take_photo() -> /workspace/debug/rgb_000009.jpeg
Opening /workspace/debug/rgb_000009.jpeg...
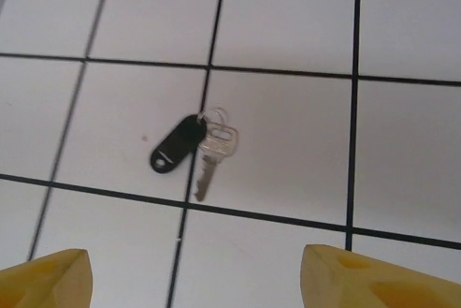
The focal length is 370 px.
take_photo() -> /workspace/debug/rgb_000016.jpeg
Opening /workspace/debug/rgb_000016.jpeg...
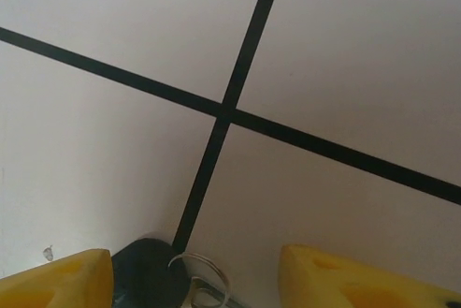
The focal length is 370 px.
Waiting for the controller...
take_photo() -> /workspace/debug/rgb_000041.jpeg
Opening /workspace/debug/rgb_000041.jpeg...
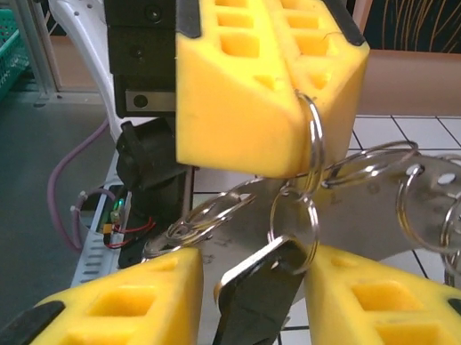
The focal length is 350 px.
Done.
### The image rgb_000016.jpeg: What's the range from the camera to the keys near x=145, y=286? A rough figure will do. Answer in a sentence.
The camera is separated from the keys near x=145, y=286 by 10 centimetres.

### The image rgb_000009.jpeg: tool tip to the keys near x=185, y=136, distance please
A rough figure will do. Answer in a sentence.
The keys near x=185, y=136 sits 16 centimetres from the gripper's fingertips.

